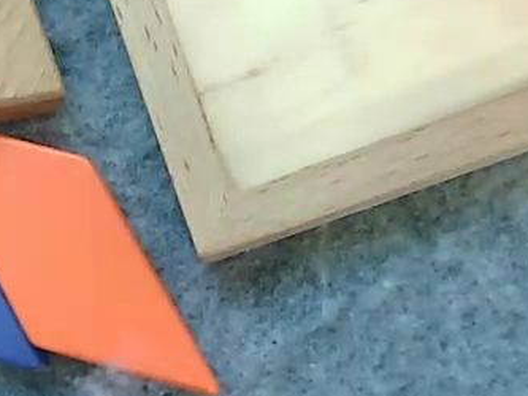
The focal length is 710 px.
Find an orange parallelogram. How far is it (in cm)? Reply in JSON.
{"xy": [75, 274], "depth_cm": 12.6}
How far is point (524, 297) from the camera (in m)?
0.129
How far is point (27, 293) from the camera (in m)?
0.127
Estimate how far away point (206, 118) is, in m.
0.132
